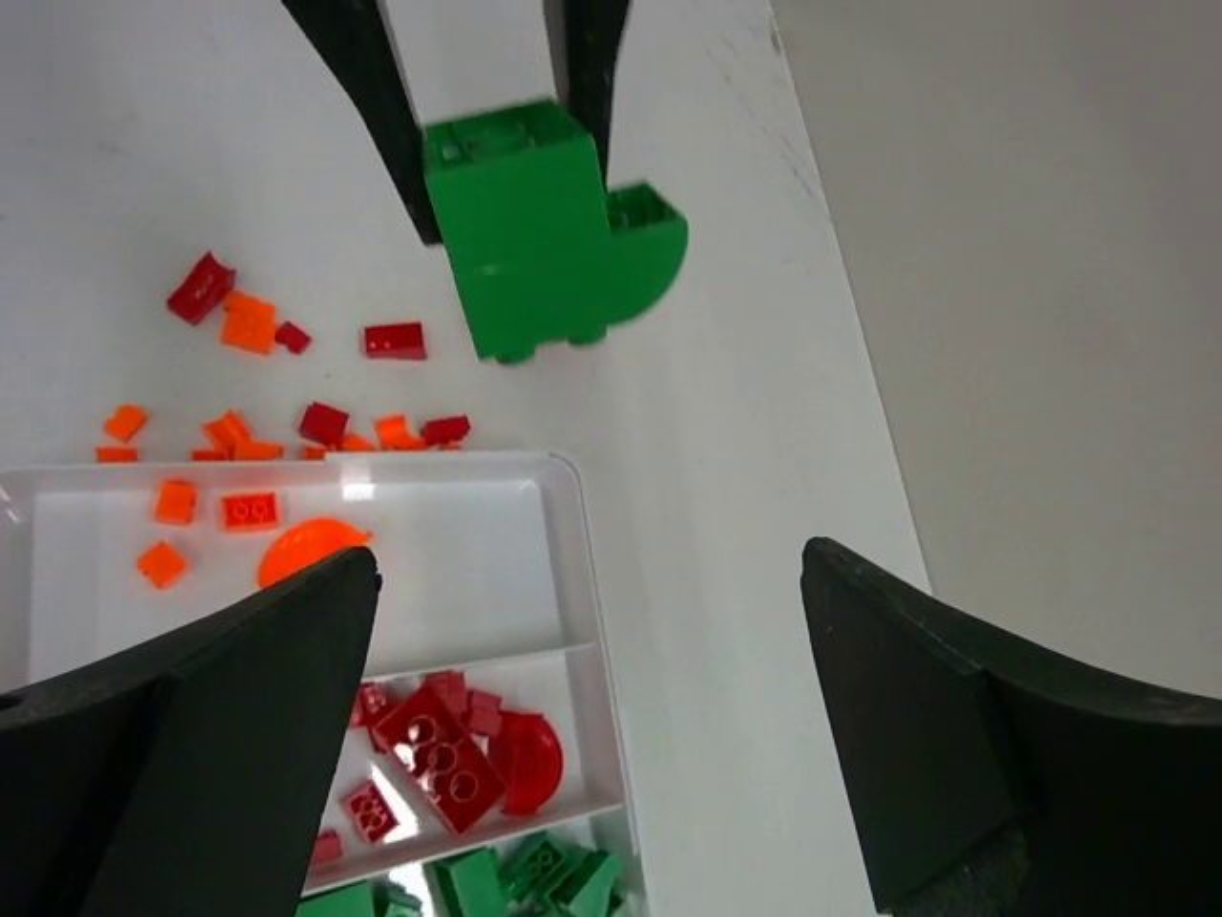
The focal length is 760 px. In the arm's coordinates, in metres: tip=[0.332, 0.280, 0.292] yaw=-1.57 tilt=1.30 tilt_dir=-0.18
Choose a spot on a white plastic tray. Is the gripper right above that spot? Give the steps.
White plastic tray: pixel (482, 545)
Going straight down, the gripper lands at: (317, 679)
Offset right in the picture: about 0.077 m
Offset up in the picture: about 0.074 m
Picture right, in the arm's axes = (cos(yaw), sin(yaw)) = (cos(-1.57), sin(-1.57)) = (0.001, -1.000)
Picture up, in the arm's axes = (-sin(yaw), cos(yaw)) = (1.000, 0.001)
Move = offset right * picture right + offset up * picture up = 0.077 * (0.001, -1.000) + 0.074 * (1.000, 0.001) = (0.074, -0.077) m
New position = tip + move = (0.332, 0.280) + (0.074, -0.077) = (0.406, 0.203) m
Length of the move = sqrt(0.074^2 + (-0.077)^2) = 0.107 m
Lined up (within 0.02 m)? 0.107 >= 0.02, so no
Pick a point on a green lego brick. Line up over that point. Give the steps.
Green lego brick: pixel (464, 879)
Going straight down, the gripper lands at: (317, 679)
Offset right in the picture: about 0.066 m
Offset up in the picture: about -0.086 m
Picture right, in the arm's axes = (cos(yaw), sin(yaw)) = (cos(-1.57), sin(-1.57)) = (0.001, -1.000)
Picture up, in the arm's axes = (-sin(yaw), cos(yaw)) = (1.000, 0.001)
Move = offset right * picture right + offset up * picture up = 0.066 * (0.001, -1.000) + (-0.086) * (1.000, 0.001) = (-0.086, -0.066) m
New position = tip + move = (0.332, 0.280) + (-0.086, -0.066) = (0.246, 0.214) m
Length of the move = sqrt((-0.086)^2 + (-0.066)^2) = 0.108 m
Lined up before moving (within 0.02 m)? 0.108 >= 0.02, so no
